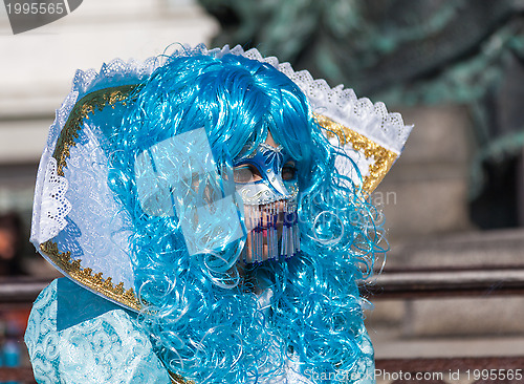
Query: Estimate how far from the lens point (140, 229) is. Use m.
Result: 1.31
Query: Length of the straight line joining the painted face mask at (268, 203) and point (50, 246)? Use m.
Result: 0.27
Query: Let me know the depth of the painted face mask at (268, 203). Use m.
Result: 1.30
Query: distance camera point (260, 234)
Use m.
Result: 1.31
Query: How far into the scene is point (50, 246), counting from the camera? Use m.
Result: 1.29
Query: Say whether point (302, 165) is located less than 2.6m from the camera that shot this.
Result: Yes
Query: Compute the norm of the vector from point (302, 165) to point (140, 229). Use m.
Result: 0.23
